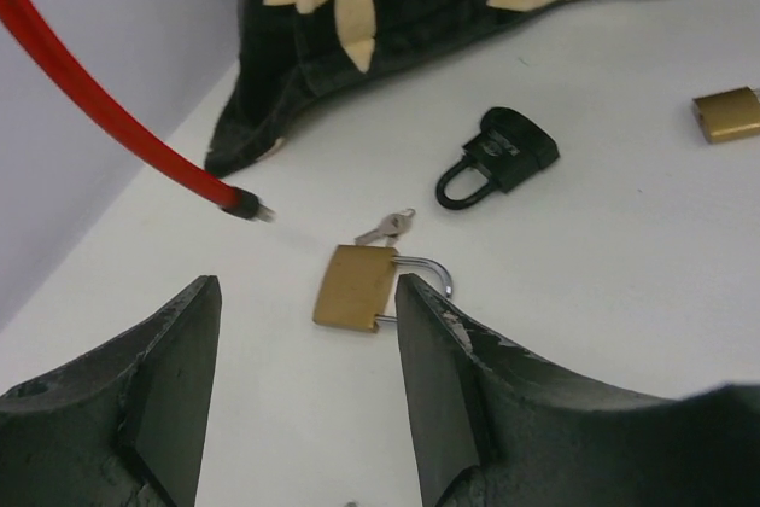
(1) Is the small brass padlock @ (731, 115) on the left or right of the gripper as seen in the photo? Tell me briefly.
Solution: Hmm, right.
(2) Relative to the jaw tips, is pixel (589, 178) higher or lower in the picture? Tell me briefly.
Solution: Pixel (589, 178) is higher in the picture.
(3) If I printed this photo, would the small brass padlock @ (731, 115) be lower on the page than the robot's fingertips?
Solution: No.
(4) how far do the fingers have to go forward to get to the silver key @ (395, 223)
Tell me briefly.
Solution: 7.2 in or so.
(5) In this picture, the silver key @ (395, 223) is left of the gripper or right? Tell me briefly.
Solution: Right, I think.
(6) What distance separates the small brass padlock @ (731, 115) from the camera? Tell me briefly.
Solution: Approximately 13.1 in.
